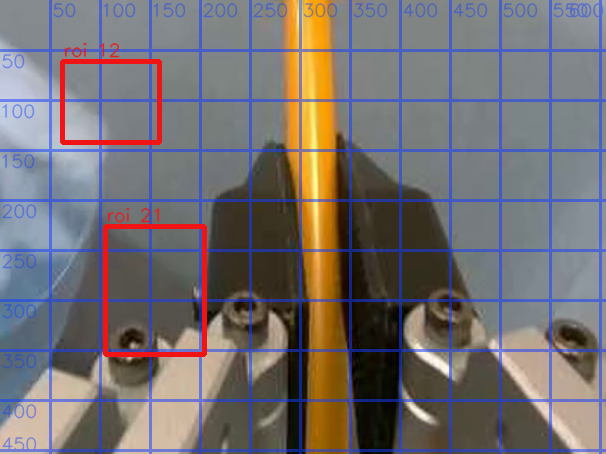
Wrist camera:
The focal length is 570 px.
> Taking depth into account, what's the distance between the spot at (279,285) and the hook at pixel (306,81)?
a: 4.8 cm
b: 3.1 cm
a
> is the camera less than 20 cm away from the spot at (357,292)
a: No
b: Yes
b
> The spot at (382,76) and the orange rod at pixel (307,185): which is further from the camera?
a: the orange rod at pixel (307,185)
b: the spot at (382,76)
b
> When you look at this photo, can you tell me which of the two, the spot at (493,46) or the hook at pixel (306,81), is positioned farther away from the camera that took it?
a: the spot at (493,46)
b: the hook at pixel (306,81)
a
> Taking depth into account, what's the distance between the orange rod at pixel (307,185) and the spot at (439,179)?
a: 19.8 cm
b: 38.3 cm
b
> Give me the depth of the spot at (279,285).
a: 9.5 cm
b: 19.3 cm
a
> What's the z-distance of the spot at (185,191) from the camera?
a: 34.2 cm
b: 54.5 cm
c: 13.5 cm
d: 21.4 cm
b
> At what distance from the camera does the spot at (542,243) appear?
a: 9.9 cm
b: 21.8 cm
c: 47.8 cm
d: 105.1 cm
c
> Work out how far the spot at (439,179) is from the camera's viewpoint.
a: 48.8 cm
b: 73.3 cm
a
